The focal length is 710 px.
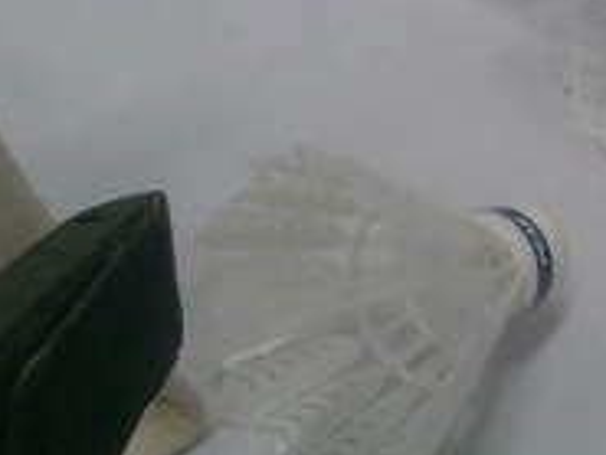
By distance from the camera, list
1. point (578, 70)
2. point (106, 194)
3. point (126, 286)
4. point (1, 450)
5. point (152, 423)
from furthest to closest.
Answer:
point (578, 70)
point (106, 194)
point (152, 423)
point (126, 286)
point (1, 450)

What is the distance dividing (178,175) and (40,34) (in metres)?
0.081

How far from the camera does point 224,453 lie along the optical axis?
0.481 feet

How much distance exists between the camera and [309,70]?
23.8cm

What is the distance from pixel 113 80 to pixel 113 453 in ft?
0.546

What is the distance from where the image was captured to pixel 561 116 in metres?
0.230

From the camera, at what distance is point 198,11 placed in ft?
0.847

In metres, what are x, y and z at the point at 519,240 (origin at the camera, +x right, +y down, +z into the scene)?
(0.047, 0.003, 0.151)

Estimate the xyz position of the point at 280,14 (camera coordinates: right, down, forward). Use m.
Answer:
(-0.008, -0.078, 0.262)

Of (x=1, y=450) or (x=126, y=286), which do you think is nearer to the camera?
(x=1, y=450)

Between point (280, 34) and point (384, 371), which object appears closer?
point (384, 371)

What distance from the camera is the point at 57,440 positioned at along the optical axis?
7.1 centimetres

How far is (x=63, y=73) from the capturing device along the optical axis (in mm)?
228

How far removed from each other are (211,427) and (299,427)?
1.8 cm

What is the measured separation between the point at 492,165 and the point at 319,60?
0.237 feet

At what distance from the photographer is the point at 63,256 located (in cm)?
8.0

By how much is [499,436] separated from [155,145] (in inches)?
4.78

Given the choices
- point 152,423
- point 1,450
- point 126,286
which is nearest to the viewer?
point 1,450

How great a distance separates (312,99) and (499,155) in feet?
0.202

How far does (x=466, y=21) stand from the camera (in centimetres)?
26.9

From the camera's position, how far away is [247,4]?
0.265 m

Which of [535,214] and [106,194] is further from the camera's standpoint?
[106,194]

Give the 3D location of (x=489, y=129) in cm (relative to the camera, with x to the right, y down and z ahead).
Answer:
(6.0, -3.2, 22.3)
